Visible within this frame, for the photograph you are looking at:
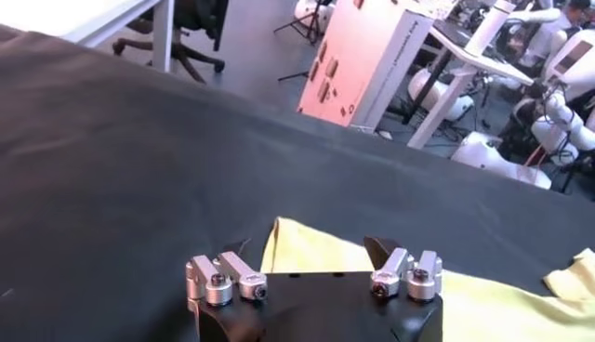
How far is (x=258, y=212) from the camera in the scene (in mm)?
288

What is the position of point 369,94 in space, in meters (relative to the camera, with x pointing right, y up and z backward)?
(0.256, 0.277, -1.092)

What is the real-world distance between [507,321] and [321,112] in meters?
1.308

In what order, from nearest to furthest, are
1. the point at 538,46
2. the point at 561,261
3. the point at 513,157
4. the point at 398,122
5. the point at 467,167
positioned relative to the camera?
1. the point at 561,261
2. the point at 467,167
3. the point at 513,157
4. the point at 398,122
5. the point at 538,46

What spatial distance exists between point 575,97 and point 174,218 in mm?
2123

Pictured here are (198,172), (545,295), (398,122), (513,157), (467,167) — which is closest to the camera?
(198,172)

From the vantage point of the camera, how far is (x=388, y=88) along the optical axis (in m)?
1.084

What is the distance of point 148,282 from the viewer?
8.30 inches

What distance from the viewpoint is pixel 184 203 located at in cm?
26.6

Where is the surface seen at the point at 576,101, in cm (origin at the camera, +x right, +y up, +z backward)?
(149.8, 37.5, -162.5)

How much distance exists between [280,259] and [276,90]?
6.715ft

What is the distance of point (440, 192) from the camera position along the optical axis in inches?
16.23

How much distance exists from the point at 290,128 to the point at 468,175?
29.1 centimetres

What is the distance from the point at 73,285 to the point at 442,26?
1.630m

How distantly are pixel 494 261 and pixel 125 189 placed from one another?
394 mm

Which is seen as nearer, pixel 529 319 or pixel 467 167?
pixel 529 319

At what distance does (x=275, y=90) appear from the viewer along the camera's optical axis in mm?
2193

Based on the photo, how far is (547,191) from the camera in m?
0.528

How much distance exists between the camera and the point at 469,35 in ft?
4.555

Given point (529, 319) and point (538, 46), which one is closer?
point (529, 319)

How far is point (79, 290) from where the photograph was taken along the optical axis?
0.636 feet

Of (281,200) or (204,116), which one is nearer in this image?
(281,200)

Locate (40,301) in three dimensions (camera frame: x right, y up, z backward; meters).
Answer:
(-0.156, -0.079, -0.183)
